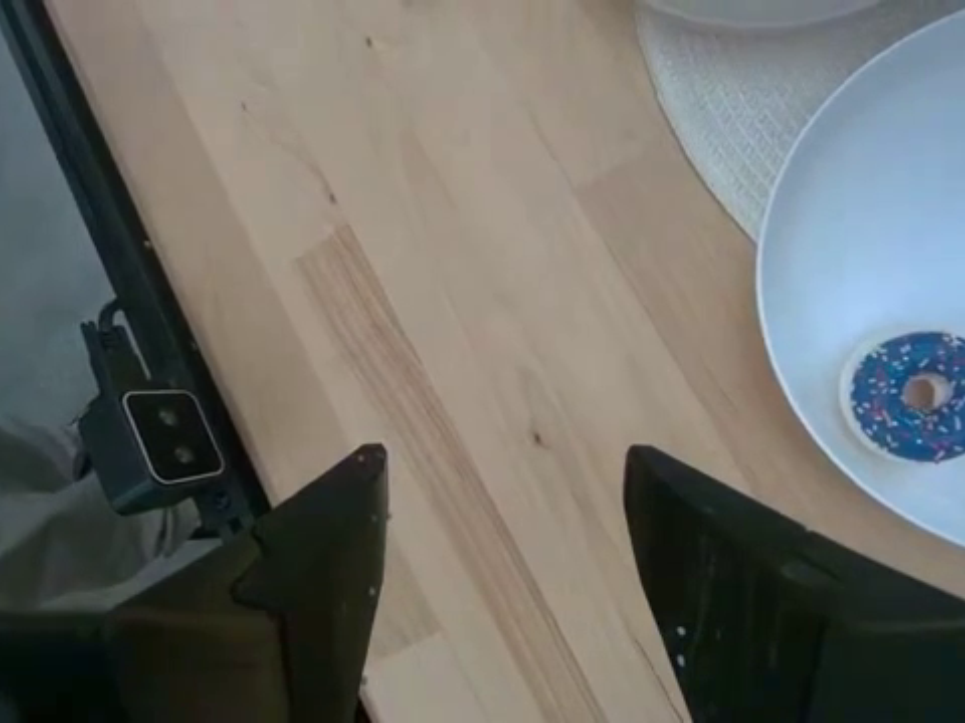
how far the small blue donut at (943,432) from gripper fingers
Round it. My estimate: 0.19 m.
